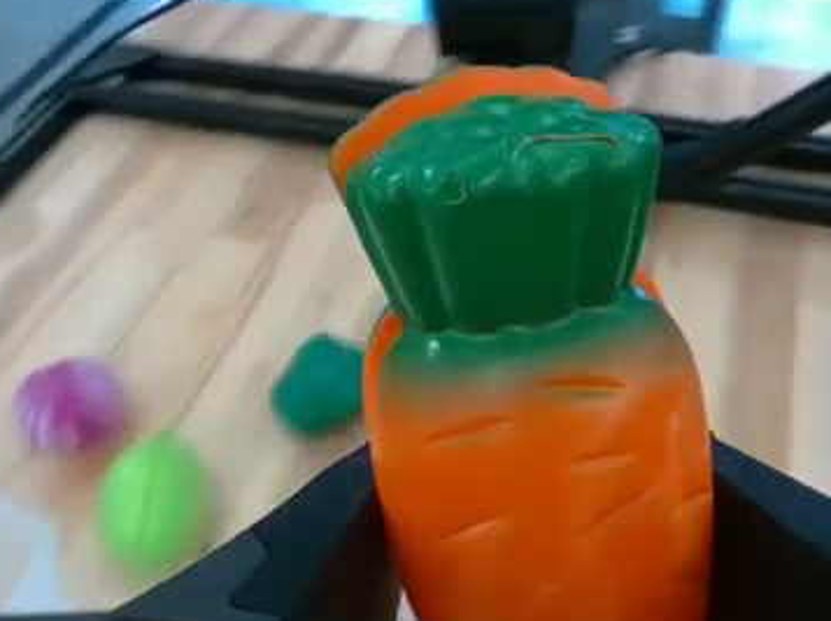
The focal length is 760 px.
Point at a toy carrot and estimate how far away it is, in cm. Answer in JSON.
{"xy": [534, 389], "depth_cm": 7.0}
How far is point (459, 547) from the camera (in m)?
0.07
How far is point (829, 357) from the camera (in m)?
0.44
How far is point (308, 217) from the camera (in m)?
0.54
